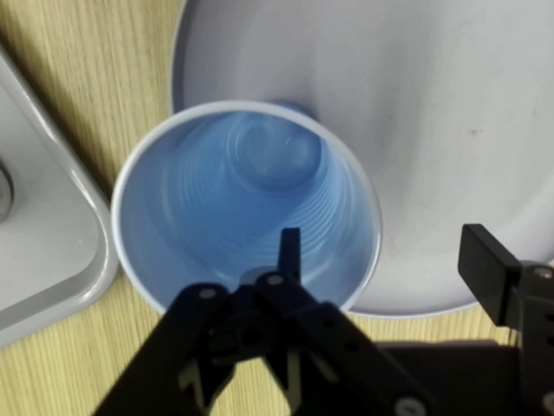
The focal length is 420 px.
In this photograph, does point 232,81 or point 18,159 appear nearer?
point 232,81

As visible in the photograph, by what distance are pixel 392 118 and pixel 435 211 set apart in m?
0.065

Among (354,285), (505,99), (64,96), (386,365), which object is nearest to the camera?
(386,365)

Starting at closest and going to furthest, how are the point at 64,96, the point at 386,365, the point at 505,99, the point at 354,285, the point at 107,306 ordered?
the point at 386,365, the point at 354,285, the point at 505,99, the point at 64,96, the point at 107,306

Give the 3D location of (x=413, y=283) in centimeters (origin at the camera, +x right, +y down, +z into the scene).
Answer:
(9.1, 5.0, 27.4)

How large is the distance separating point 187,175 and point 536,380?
0.157 metres

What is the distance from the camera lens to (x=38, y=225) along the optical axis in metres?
0.285

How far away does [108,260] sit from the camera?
0.898 ft

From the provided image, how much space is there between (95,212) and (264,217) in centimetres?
10.7

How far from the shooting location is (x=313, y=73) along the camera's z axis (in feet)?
0.778

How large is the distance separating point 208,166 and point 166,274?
2.83 inches

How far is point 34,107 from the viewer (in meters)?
0.244

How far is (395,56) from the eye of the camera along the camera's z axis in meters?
0.231

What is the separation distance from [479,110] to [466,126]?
1.1 cm

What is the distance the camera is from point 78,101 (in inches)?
10.16

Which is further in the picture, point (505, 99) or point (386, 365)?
point (505, 99)

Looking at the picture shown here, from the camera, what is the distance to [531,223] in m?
0.254

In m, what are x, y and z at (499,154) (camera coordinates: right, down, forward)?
(0.133, -0.032, 0.244)

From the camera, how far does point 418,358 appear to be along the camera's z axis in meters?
0.089

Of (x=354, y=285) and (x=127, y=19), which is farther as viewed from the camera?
(x=127, y=19)

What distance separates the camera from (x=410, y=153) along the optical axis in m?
0.248

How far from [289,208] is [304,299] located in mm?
140

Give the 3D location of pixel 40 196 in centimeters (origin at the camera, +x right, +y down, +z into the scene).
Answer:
(-15.0, -0.7, 27.8)
